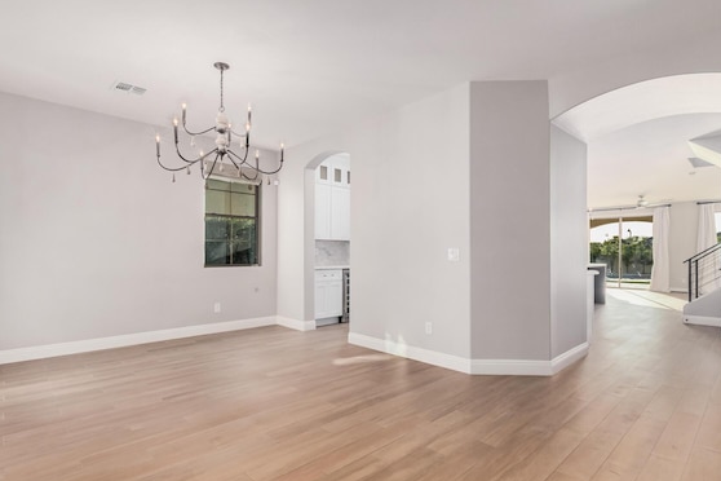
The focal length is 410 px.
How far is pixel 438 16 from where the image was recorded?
2.83m

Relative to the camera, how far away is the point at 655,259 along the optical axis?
1202 cm

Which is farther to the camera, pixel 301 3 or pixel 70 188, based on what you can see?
pixel 70 188

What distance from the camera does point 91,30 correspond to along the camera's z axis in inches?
114

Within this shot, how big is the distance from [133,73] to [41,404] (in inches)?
112

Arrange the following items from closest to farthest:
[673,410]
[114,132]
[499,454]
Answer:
[499,454], [673,410], [114,132]

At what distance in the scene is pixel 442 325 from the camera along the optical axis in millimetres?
4073

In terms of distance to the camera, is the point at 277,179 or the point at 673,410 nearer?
the point at 673,410

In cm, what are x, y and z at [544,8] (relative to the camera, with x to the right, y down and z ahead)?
(119, -150, 276)

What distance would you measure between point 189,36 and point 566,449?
3694 mm

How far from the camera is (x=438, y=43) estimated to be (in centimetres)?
320

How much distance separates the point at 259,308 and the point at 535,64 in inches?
184

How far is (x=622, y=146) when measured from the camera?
6.23 m

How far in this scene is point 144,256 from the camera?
4932 mm

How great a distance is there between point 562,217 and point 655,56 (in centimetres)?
149

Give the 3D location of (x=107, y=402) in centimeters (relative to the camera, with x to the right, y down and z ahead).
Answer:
(-191, 123, 295)

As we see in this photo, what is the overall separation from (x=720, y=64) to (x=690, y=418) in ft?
8.09

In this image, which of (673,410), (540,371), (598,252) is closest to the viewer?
(673,410)

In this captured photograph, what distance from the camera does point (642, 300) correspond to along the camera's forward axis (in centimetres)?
966

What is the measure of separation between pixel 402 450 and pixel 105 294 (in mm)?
4021

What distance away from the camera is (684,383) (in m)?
3.59

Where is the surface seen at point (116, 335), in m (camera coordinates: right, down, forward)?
(-2.91, 1.13, 4.68)

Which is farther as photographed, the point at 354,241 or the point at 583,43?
the point at 354,241
